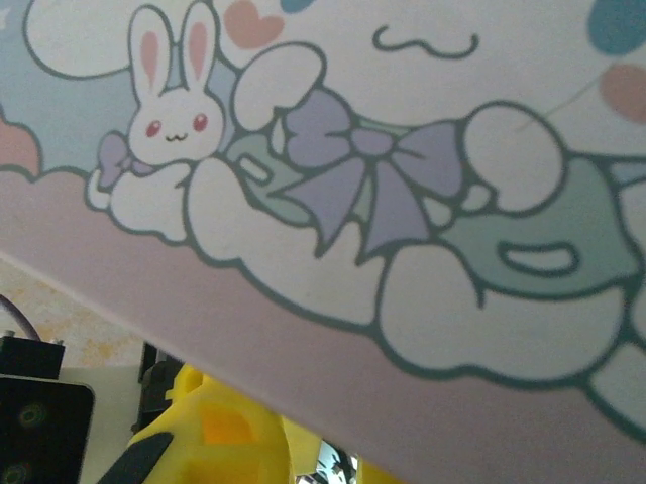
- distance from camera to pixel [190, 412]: 7 centimeters
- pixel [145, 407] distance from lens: 16 centimeters
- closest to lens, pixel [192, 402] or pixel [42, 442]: pixel [192, 402]
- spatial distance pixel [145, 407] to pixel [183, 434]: 11 centimeters
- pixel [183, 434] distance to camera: 6 centimeters
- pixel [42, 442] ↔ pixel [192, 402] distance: 10 centimeters
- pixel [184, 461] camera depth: 6 centimeters
